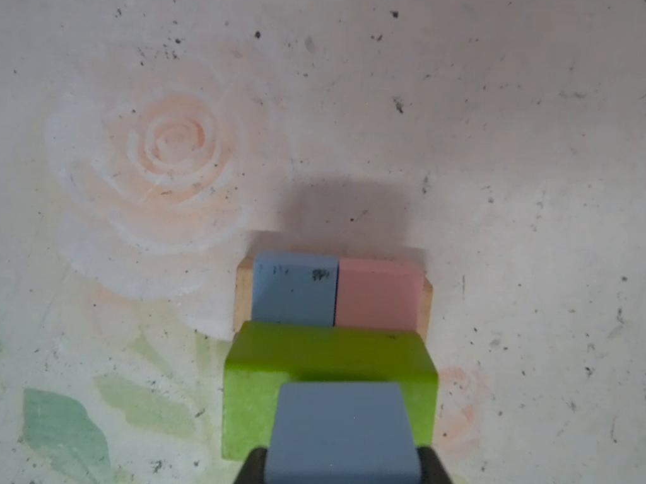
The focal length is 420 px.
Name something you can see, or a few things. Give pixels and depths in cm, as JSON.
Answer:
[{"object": "light blue brick", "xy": [292, 288], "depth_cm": 14.5}, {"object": "pink brick", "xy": [380, 291], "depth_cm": 14.5}, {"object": "green brick", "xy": [254, 398], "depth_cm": 12.0}, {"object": "light blue cube", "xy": [342, 433], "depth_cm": 9.2}]

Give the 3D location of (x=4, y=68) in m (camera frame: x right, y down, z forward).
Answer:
(-0.118, -0.061, 0.162)

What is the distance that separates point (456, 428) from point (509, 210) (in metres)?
0.092

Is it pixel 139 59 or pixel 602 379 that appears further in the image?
pixel 602 379

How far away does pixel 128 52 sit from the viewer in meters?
0.160

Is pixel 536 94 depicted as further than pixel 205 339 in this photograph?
No

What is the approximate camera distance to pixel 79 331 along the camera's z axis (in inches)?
7.16

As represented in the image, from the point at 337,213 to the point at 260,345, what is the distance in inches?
2.41

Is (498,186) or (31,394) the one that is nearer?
(498,186)

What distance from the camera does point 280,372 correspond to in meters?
0.119

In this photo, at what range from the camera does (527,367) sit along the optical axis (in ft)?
0.595

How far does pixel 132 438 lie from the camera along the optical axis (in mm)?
191

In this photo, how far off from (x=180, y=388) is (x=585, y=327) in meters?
0.175

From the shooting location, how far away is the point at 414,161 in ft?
0.542

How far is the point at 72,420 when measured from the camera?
19.0 cm

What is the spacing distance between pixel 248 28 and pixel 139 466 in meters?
0.179

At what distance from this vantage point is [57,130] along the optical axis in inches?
6.53

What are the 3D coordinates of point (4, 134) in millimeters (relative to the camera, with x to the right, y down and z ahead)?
(-121, -39, 167)
